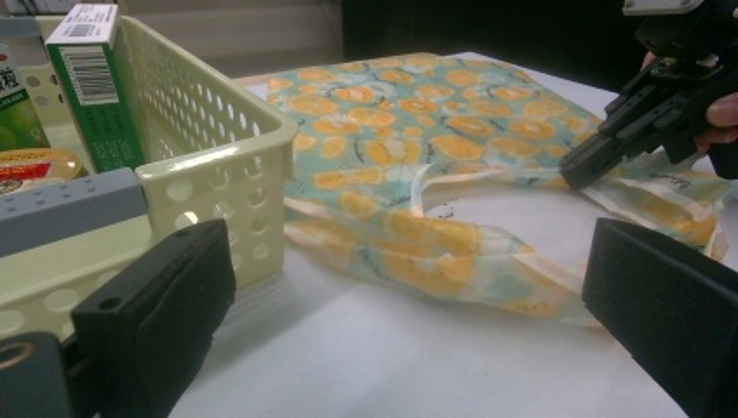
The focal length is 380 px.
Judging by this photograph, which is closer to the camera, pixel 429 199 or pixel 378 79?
pixel 429 199

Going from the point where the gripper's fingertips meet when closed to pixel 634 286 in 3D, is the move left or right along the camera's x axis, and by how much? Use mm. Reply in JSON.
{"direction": "right", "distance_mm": 44}

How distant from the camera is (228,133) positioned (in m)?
0.212

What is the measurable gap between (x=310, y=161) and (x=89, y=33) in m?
0.155

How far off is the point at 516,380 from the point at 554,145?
253 mm

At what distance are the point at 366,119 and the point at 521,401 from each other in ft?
0.931

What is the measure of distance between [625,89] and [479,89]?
8.15 inches

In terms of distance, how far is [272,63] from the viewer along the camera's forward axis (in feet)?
5.116

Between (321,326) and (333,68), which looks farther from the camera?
(333,68)

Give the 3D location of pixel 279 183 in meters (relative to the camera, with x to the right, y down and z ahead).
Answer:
(-0.041, -0.012, 0.170)

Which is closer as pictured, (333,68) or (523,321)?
(523,321)

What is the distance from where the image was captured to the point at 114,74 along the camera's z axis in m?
0.213

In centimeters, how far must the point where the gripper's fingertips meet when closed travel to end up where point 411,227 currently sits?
10.0

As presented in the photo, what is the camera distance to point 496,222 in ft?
0.847

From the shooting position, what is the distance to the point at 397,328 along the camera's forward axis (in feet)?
0.609

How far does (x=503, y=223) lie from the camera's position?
0.258m

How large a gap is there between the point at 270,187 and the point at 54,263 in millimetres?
133

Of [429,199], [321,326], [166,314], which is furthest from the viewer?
[429,199]

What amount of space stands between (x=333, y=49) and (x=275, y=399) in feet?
5.696

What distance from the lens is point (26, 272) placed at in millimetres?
193

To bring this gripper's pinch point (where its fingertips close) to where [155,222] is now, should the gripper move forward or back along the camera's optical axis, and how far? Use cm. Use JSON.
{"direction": "forward", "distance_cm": 2.2}

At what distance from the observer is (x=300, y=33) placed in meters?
1.571

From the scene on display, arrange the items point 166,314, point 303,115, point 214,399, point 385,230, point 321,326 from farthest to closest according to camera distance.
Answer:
point 303,115, point 385,230, point 321,326, point 214,399, point 166,314

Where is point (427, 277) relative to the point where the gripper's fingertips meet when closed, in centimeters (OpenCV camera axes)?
(2.0, 2.8, 8.2)

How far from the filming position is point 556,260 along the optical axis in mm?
231

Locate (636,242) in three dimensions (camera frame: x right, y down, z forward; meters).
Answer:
(0.053, 0.007, 0.075)

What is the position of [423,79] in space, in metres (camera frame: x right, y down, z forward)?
(0.071, -0.169, 0.490)
